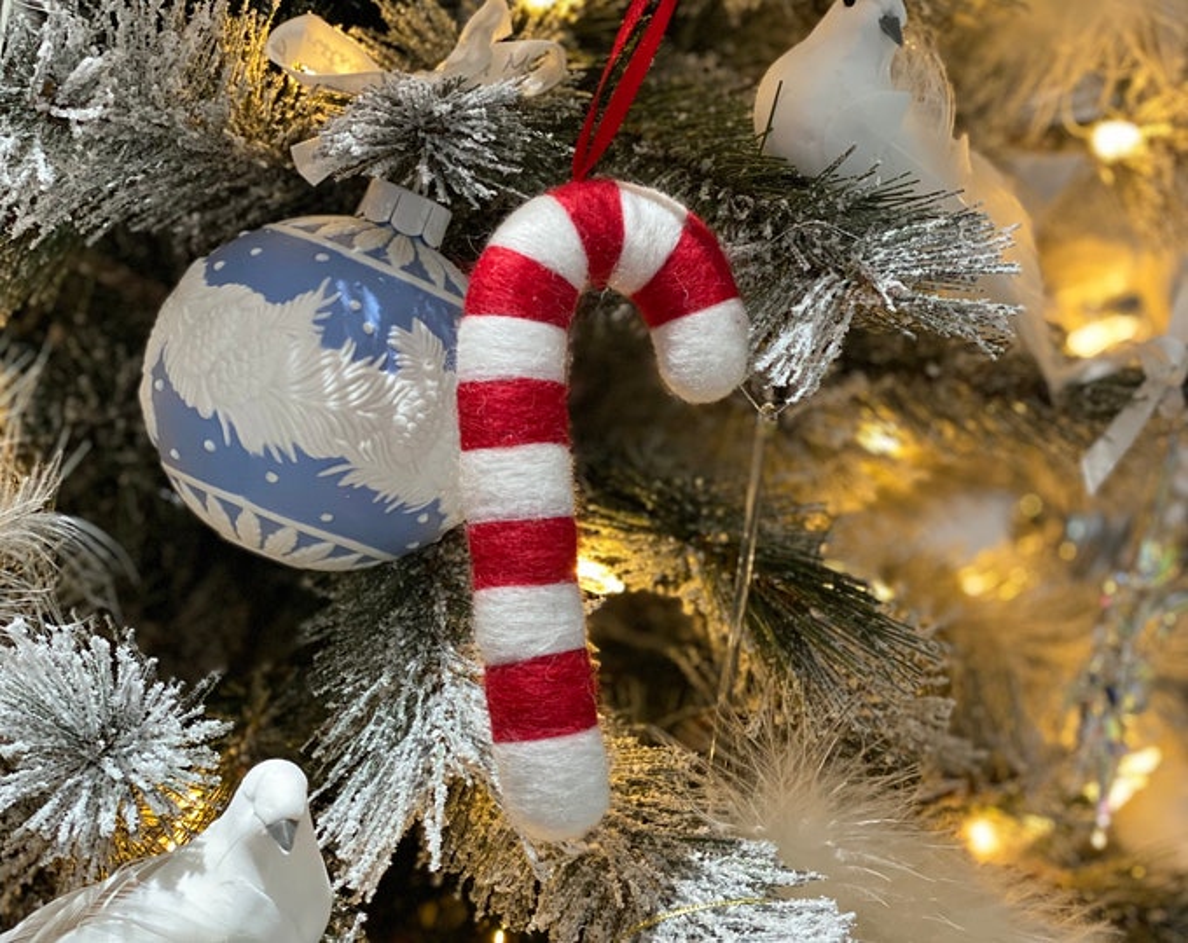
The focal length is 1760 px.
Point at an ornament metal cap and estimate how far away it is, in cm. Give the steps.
Position in the image: (404, 212)
Endpoints: (364, 194), (444, 229)
Size in the image = √((444 - 364)² + (229 - 194)²) = 87 px
Actual size ≈ 2.1 cm
Distance = focal length · actual size / size in the image = 1760 · 2.1 / 87 = 42.5 cm
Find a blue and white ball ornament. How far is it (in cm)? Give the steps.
Position in the image: (315, 386)
Endpoints: (280, 561), (378, 180)
Size in the image = √((378 - 280)² + (561 - 180)²) = 393 px
Actual size ≈ 9.0 cm
Distance = focal length · actual size / size in the image = 1760 · 9.0 / 393 = 40.3 cm
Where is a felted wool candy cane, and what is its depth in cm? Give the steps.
Position in the image: (542, 458)
Endpoints: (516, 825), (605, 180)
Size in the image = √((605 - 516)² + (825 - 180)²) = 651 px
Actual size ≈ 13.7 cm
Distance = focal length · actual size / size in the image = 1760 · 13.7 / 651 = 37.0 cm
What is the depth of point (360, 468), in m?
0.401
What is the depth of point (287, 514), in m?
0.405
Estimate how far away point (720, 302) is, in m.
0.382
